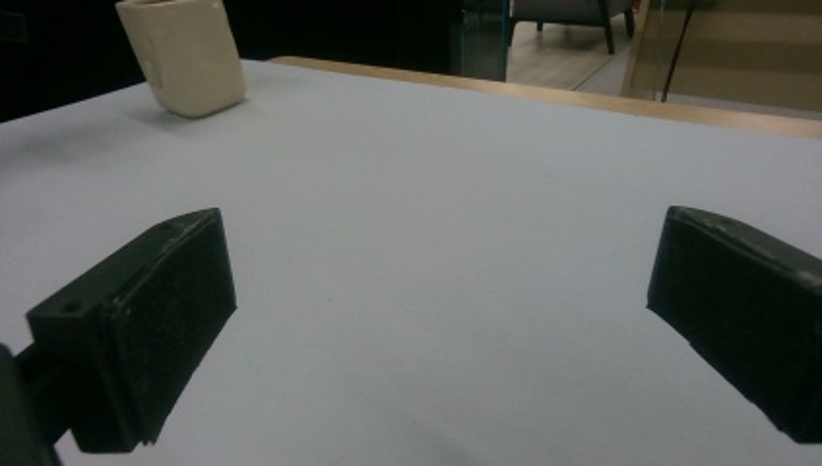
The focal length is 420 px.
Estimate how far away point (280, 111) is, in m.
0.447
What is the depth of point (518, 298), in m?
0.204
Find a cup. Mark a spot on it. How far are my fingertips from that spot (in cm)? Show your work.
Where the fingertips would meet: at (443, 257), depth ≈ 11.2 cm
Cup: at (179, 30), depth ≈ 39.4 cm
Ahead = object depth - fingertip depth = 39.4 - 11.2 = 28.2 cm
Right of the fingertips ≈ -22.7 cm
Down from the fingertips ≈ -19.7 cm
Distance = √(ahead² + right² + down²) = √(28.2² + (-22.7)² + (-19.7)²) = 41.2 cm
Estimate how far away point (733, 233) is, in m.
0.075
